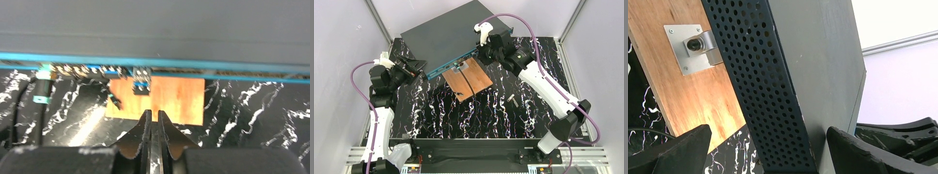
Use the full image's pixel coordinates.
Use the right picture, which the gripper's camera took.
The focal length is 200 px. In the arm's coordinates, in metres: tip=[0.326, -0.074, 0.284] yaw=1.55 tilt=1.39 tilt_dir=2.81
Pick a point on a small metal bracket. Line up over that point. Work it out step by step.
Small metal bracket: pixel (694, 45)
Where the gripper would land: (768, 131)
Error right in the image ~ 0.091 m (measured parallel to the ground, though from here the point appears left of the landing spot)
Error up in the image ~ 0.214 m
Image right, in the arm's axes = (cos(yaw), sin(yaw)) = (cos(1.55), sin(1.55)) = (0.021, 1.000)
Image up, in the arm's axes = (-sin(yaw), cos(yaw)) = (-1.000, 0.021)
Move = error right * image right + error up * image up = 0.091 * (0.021, 1.000) + 0.214 * (-1.000, 0.021) = (-0.212, 0.095) m
New position = tip + move = (0.326, -0.074) + (-0.212, 0.095) = (0.114, 0.021) m
Length of the move = sqrt((-0.212)**2 + 0.095**2) = 0.232 m
Lined up already (within 0.02 m)? 0.232 >= 0.02, so no
